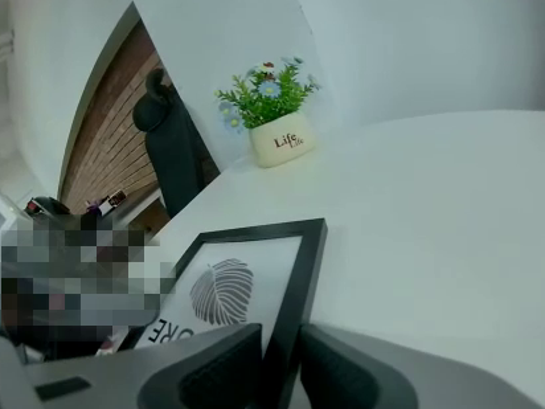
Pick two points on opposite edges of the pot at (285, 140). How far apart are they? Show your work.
Physical size ≈ 11.3 cm
Edge pixels: (253, 151), (311, 128)
Size in pixels = √((311 - 253)² + (151 - 128)²) = 62 px
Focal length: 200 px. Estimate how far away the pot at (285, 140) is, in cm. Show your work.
Depth = focal length · physical size / size in pixels = 200 · 11.3 / 62 = 36.5 cm
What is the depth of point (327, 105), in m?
0.384
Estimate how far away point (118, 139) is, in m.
1.002
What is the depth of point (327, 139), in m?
0.383
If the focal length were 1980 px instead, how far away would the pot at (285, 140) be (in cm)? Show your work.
Depth = focal length · physical size / size in pixels = 1980 · 11.3 / 62 = 360.9 cm
